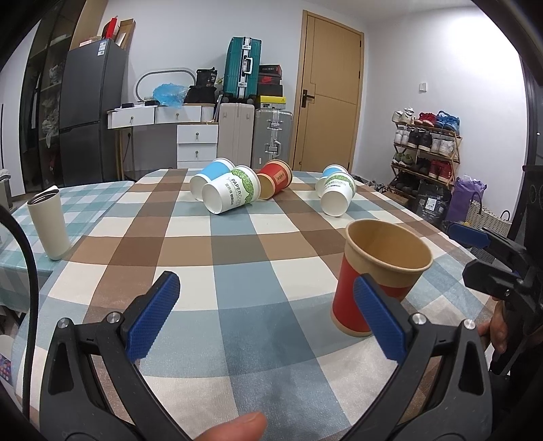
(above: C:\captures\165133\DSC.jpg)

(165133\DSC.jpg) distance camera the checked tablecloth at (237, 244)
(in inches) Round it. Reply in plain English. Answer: Along the camera's viewing axis, the checked tablecloth at (237, 244) is 11 inches out.
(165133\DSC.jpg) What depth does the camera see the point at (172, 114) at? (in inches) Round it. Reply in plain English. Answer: Looking through the camera, the point at (172, 114) is about 58 inches away.
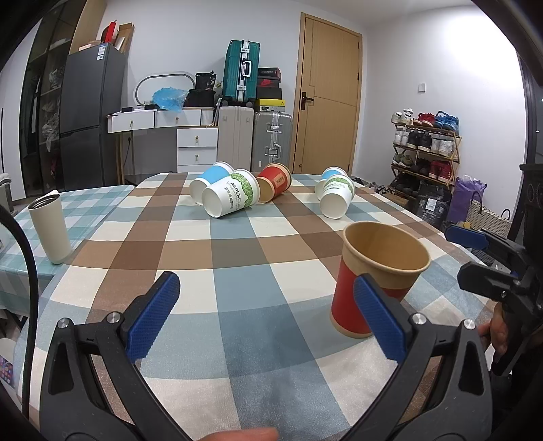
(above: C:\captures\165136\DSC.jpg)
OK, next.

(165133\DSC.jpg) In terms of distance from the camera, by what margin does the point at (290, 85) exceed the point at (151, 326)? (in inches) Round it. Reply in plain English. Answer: The camera's distance to the point at (290, 85) is greater than its distance to the point at (151, 326) by 80 inches.
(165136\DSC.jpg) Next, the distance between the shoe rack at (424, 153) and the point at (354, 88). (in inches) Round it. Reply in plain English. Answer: The shoe rack at (424, 153) and the point at (354, 88) are 60 inches apart.
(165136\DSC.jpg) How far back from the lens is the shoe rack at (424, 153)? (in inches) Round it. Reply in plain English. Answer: Looking through the camera, the shoe rack at (424, 153) is about 55 inches away.
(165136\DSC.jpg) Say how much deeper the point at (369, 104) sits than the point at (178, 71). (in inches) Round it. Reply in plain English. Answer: The distance from the camera to the point at (369, 104) exceeds that to the point at (178, 71) by 27 inches.
